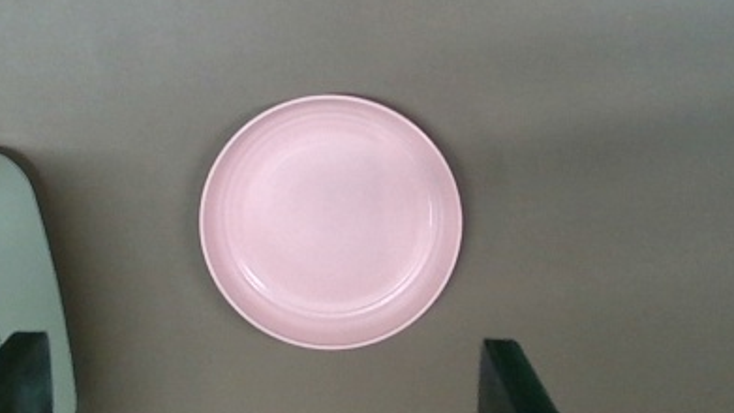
How far forward must the end effector still travel before its fingertips come level with the pale pink plate at [331, 220] (mm)? Roughly is fine. Return JSON.
=> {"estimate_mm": 400}
Should the hand be moved left or right to match up with the pale pink plate at [331, 220]? Return JSON.
=> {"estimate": "right"}
